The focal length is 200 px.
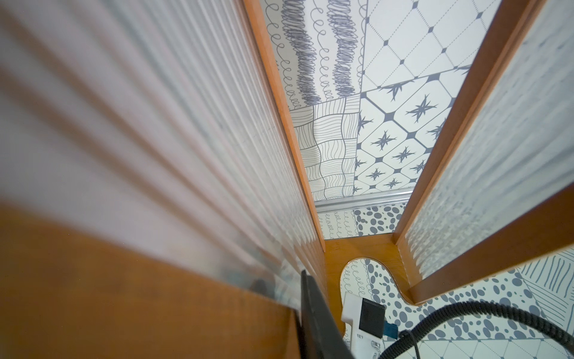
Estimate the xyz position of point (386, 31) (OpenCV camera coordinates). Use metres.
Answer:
(0.134, -0.174, 0.262)

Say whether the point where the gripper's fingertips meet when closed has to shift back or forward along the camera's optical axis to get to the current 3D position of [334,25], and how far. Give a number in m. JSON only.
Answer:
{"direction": "forward", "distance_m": 0.158}

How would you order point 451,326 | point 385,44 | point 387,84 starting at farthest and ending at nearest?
point 451,326 > point 387,84 > point 385,44

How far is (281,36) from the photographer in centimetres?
26.0

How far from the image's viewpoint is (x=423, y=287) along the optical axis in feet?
0.88

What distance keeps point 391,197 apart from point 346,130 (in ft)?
1.13

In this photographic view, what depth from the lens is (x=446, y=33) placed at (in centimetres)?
26.6

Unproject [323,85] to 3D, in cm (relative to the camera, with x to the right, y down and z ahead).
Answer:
(6.4, -13.2, 31.9)

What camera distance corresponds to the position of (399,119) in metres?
0.39

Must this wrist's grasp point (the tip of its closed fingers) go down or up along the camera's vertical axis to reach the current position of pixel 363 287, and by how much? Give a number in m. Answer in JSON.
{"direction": "down", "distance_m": 0.234}

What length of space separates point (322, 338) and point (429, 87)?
1.314ft

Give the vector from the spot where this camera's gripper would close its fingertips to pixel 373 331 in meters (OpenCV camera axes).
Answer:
(0.101, 0.114, 0.129)

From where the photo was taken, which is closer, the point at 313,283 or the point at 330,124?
the point at 313,283

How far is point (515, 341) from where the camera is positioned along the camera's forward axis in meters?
0.43

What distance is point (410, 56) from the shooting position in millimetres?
289

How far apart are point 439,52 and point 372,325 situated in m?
0.35

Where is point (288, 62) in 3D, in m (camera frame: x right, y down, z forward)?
(0.008, -0.149, 0.287)

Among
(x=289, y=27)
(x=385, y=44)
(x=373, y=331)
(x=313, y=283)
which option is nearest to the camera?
(x=313, y=283)

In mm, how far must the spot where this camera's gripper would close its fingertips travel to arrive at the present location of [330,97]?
307

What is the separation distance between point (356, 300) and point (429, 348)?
39.5 cm

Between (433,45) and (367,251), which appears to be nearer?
(433,45)

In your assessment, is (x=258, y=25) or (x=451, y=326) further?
(x=451, y=326)

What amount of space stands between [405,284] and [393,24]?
1.138ft

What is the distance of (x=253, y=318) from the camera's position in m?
0.07

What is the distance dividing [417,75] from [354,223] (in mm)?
430

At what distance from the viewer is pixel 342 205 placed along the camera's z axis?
652mm

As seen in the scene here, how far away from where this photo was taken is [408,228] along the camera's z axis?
29.0cm
